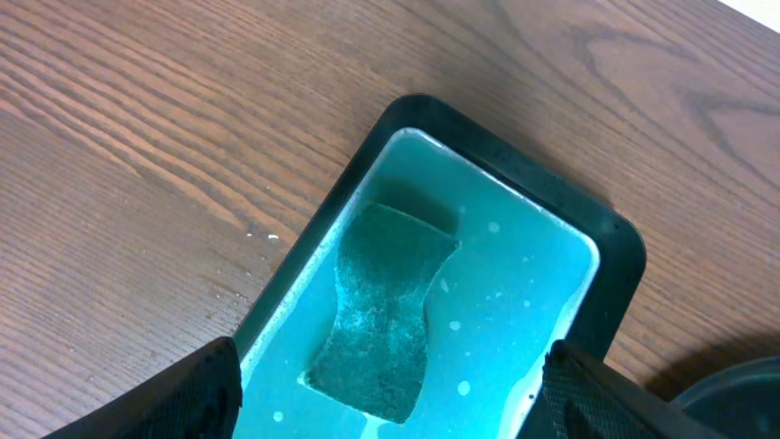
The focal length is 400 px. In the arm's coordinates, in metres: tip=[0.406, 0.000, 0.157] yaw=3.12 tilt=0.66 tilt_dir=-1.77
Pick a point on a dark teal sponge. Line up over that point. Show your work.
Dark teal sponge: pixel (380, 304)
Going straight down, the gripper lands at: (359, 322)
Offset right in the picture ~ 0.013 m
Offset up in the picture ~ 0.010 m
Picture right, in the arm's axes = (cos(yaw), sin(yaw)) = (cos(3.12), sin(3.12)) = (-1.000, 0.022)
Picture up, in the arm's axes = (-sin(yaw), cos(yaw)) = (-0.022, -1.000)
Move = offset right * picture right + offset up * picture up = 0.013 * (-1.000, 0.022) + 0.010 * (-0.022, -1.000) = (-0.013, -0.010) m
Target = tip + move = (0.406, 0.000) + (-0.013, -0.010) = (0.393, -0.010) m
Length of the move = sqrt((-0.013)**2 + (-0.010)**2) = 0.016 m
Already lined up (within 0.02 m)? 0.016 < 0.02, so yes
